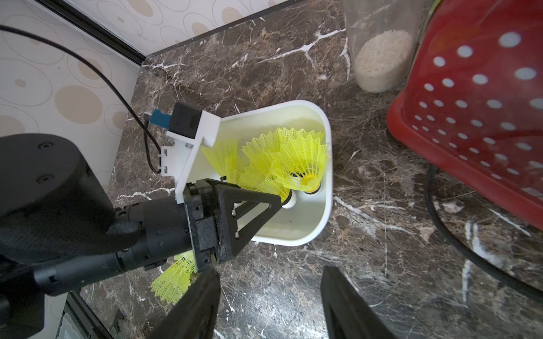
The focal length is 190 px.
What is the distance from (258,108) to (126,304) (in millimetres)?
511

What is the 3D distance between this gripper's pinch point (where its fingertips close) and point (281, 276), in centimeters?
20.1

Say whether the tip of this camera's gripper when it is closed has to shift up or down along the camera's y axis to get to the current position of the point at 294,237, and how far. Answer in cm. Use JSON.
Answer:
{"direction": "down", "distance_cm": 2.1}

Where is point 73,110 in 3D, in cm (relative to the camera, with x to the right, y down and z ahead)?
(-58.9, -16.2, 56.5)

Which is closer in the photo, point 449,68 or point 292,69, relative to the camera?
point 449,68

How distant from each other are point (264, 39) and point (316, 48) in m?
0.121

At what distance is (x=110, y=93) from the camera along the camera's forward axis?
2.089 feet

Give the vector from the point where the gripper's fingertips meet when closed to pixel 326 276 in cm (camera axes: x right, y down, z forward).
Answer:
(2.6, -0.3, -0.6)

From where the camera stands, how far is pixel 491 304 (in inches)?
6.78

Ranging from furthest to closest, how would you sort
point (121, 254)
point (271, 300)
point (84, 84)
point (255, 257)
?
point (84, 84) > point (255, 257) > point (271, 300) > point (121, 254)

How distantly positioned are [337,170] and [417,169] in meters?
0.089

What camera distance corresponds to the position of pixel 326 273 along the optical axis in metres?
0.091

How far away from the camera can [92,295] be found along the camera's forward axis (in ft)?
1.711

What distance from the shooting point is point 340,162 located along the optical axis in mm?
261

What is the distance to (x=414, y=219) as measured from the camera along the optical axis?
0.211m

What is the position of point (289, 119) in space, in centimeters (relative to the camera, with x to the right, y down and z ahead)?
(2.5, -6.2, 25.7)

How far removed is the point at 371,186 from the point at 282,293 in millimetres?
182

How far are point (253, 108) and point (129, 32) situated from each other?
54.3 cm

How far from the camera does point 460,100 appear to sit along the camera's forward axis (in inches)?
4.63

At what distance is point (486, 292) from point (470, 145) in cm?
13.6

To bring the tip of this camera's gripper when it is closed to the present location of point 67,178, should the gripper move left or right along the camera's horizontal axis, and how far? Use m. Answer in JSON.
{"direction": "left", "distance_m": 0.114}

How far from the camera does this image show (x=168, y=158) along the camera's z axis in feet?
0.626

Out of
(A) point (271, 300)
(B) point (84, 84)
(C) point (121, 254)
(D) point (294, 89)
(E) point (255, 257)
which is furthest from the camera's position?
(B) point (84, 84)

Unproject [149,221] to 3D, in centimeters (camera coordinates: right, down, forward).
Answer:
(-10.9, 4.4, 17.1)

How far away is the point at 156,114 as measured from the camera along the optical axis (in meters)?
0.185

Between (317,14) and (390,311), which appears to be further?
(317,14)
